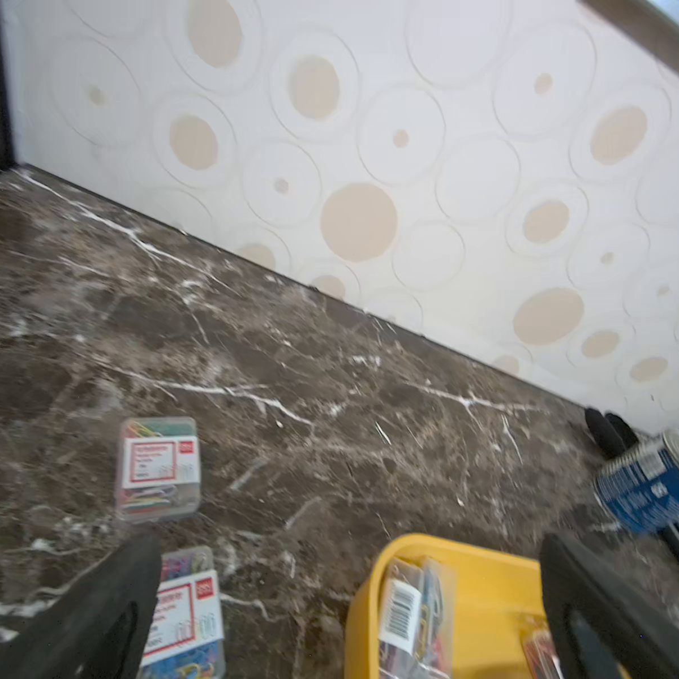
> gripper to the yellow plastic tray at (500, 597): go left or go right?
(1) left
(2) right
(2) right
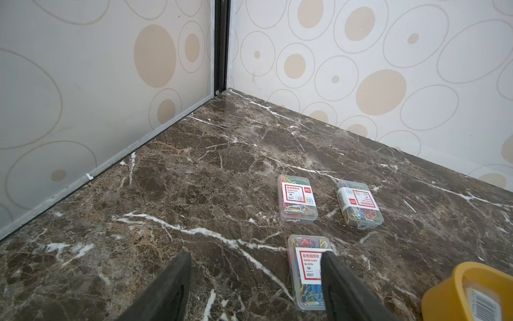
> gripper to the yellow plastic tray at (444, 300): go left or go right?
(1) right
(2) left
(1) right
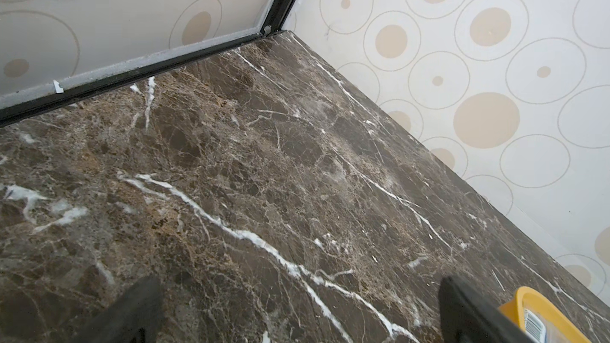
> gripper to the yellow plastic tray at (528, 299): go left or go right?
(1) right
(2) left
(1) right
